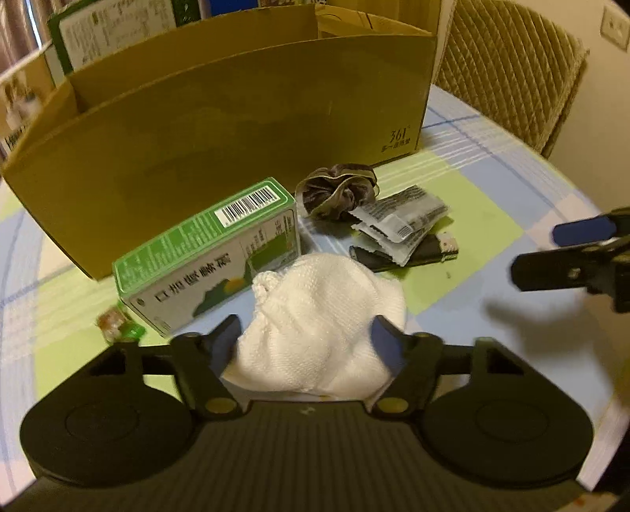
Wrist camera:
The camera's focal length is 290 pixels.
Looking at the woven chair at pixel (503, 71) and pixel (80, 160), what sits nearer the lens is pixel (80, 160).
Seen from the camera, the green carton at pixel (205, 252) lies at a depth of 152 millimeters.
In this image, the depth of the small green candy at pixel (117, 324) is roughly 167 millimeters.
